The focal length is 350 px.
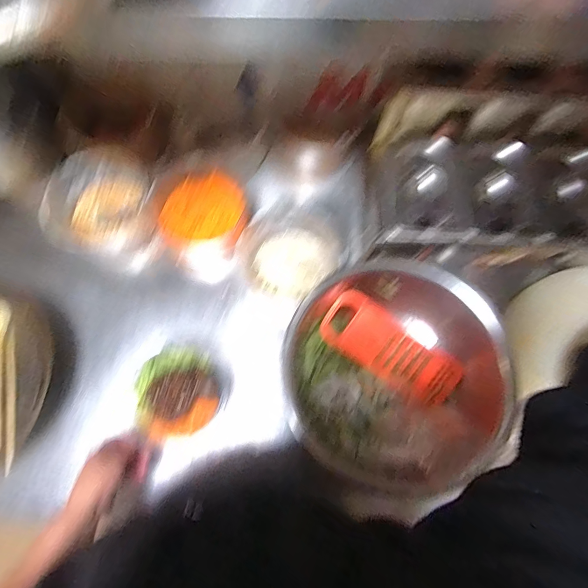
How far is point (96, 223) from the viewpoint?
0.67 meters

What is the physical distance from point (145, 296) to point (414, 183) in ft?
1.67

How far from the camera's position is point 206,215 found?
0.67 metres

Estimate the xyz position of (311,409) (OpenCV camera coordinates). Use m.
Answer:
(0.027, 0.187, 0.578)

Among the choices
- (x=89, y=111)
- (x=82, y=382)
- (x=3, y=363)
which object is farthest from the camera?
(x=89, y=111)

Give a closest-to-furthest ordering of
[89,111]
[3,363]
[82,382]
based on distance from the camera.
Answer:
[3,363], [82,382], [89,111]

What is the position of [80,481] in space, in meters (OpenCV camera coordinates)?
(-0.270, 0.237, 0.440)

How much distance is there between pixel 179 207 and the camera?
0.66m

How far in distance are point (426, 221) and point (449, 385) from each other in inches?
10.90

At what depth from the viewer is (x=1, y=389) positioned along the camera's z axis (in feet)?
1.71

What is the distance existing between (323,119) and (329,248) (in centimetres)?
29.7

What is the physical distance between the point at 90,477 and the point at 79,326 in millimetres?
284

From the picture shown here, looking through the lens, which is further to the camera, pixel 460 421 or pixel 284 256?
pixel 284 256

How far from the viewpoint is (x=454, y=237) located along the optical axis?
1.749ft

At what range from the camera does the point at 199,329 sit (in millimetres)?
650

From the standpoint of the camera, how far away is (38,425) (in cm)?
59.0

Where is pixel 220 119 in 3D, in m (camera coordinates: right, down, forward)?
(-0.151, -0.357, 0.722)

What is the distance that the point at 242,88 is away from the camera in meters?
0.70

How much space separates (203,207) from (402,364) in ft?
1.49

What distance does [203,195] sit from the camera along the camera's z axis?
661mm

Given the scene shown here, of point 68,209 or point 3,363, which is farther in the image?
point 68,209

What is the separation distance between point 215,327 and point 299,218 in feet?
0.85

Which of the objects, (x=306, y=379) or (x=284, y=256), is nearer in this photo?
(x=306, y=379)
